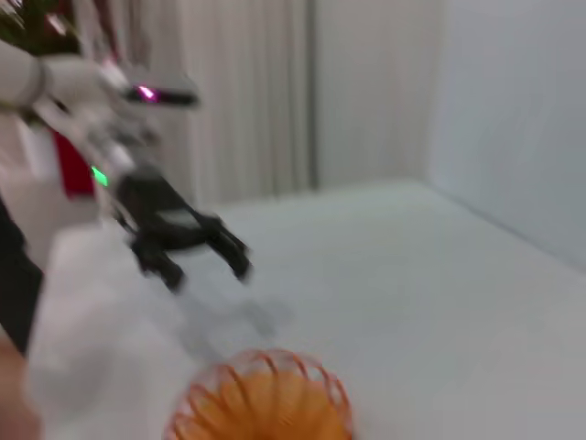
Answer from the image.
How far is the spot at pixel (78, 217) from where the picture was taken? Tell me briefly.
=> The camera is 112.1 in from the spot at pixel (78, 217).
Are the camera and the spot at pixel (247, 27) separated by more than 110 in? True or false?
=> false
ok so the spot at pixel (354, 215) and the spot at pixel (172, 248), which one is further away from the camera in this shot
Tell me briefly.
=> The spot at pixel (354, 215), it's more distant.
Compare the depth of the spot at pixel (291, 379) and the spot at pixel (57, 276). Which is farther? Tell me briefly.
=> The spot at pixel (57, 276), I'd say.
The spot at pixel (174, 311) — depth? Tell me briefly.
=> 23.3 in from the camera.
